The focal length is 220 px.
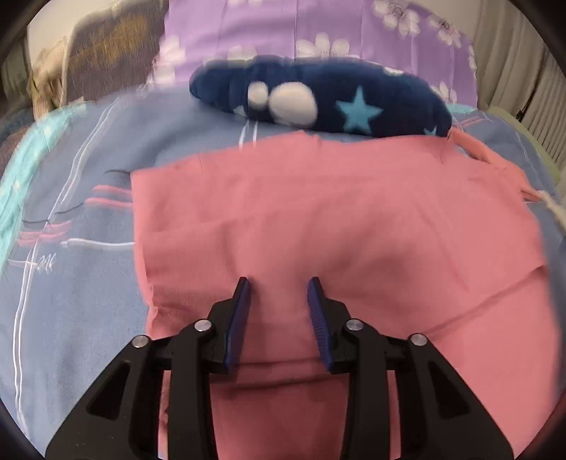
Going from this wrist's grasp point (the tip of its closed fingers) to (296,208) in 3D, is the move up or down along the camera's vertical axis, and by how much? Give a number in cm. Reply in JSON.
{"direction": "up", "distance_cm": 5.0}

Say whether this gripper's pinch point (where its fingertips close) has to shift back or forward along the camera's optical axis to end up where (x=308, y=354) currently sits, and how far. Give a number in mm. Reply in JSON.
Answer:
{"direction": "back", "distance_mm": 34}

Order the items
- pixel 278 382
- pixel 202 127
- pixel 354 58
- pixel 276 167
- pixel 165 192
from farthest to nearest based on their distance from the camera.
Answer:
1. pixel 354 58
2. pixel 202 127
3. pixel 276 167
4. pixel 165 192
5. pixel 278 382

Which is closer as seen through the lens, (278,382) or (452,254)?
(278,382)

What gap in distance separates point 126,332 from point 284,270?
108mm

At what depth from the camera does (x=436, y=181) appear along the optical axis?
0.171 metres

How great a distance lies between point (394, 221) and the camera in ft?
0.459

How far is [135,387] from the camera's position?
1.66 inches

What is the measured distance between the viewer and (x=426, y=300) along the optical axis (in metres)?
0.111

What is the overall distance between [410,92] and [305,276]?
0.787ft

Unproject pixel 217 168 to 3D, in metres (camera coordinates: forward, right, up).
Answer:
(0.172, -0.052, 0.052)

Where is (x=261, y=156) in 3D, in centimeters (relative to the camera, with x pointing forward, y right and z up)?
(18.5, -1.7, 6.6)

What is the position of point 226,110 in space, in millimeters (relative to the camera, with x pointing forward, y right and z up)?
(263, -75, 167)

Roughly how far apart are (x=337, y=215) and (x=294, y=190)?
0.123 ft

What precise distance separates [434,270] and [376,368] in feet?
0.335

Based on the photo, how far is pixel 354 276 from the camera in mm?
121

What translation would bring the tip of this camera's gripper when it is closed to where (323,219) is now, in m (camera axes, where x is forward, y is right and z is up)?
(0.009, 0.028, 0.042)

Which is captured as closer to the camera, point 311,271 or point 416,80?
point 311,271

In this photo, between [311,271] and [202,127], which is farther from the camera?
[202,127]

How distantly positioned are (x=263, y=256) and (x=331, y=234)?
0.045 meters

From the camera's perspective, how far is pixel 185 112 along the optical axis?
10.26 inches

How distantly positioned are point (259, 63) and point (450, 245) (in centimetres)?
30.3

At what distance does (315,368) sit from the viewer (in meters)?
0.092

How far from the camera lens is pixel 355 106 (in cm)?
20.6

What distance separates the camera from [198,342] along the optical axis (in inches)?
2.64

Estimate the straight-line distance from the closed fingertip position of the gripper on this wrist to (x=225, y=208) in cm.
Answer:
6.4

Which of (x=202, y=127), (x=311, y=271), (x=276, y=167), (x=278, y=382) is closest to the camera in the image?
(x=278, y=382)
